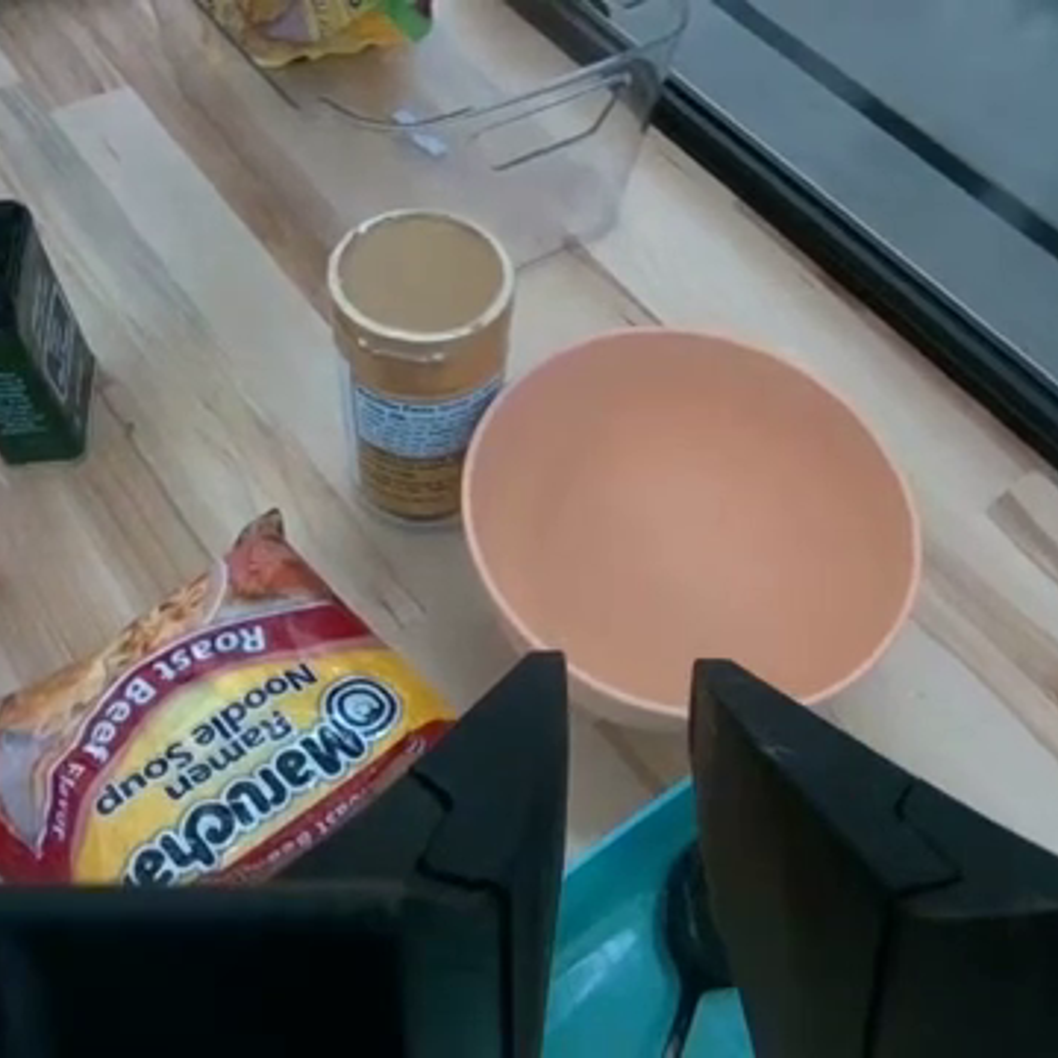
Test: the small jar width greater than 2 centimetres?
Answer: yes
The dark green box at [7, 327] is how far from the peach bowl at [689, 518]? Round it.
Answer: 25 centimetres
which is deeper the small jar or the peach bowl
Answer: the peach bowl
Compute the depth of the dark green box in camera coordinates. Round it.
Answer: 31 centimetres
